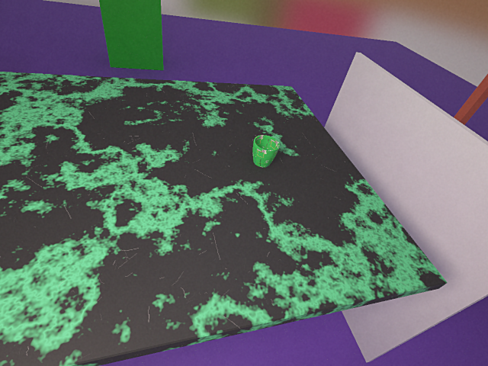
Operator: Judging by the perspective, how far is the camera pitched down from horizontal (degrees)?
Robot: 43 degrees.
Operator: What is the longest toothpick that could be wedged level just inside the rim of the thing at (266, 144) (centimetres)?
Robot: 6 cm.
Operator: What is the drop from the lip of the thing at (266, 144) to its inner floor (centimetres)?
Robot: 6 cm.
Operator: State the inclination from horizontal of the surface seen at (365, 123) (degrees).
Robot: 90 degrees.
